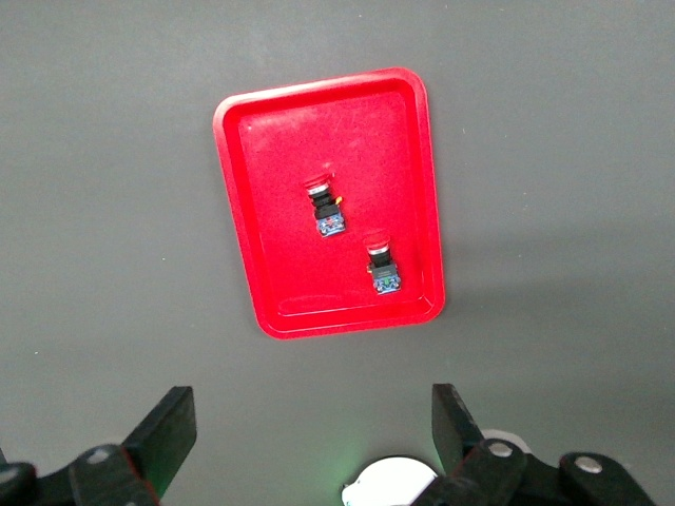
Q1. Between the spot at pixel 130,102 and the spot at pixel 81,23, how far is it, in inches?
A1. 4.1

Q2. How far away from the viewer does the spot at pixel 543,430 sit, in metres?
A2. 0.635

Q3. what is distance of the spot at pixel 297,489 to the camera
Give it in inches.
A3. 27.2

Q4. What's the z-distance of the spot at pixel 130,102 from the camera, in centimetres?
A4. 53.1

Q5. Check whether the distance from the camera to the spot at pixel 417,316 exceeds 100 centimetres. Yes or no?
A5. no

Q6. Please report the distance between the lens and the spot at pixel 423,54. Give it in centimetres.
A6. 49.9

